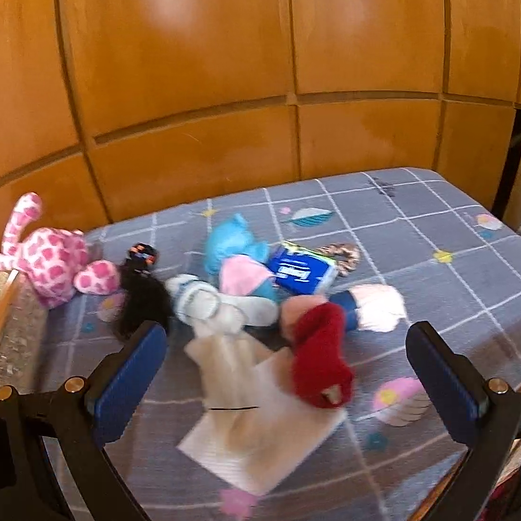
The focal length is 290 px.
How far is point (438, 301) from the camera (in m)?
0.31
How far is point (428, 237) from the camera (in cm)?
40.6
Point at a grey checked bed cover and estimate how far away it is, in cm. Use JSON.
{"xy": [458, 237], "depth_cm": 40.1}
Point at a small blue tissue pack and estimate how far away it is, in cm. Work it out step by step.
Position in the image: (302, 270)
Opposite edges: (268, 261), (333, 282)
Apparent size = sqrt((333 - 268)**2 + (282 - 261)**2) = 68 px
Actual size ~ 8.0 cm
Depth = focal length * actual size / apparent size = 290 * 8.0 / 68 = 34.1 cm
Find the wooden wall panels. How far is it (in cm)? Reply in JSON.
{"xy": [245, 47], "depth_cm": 41.4}
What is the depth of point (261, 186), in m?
0.58
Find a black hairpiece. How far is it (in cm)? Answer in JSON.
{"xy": [140, 298], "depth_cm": 30.5}
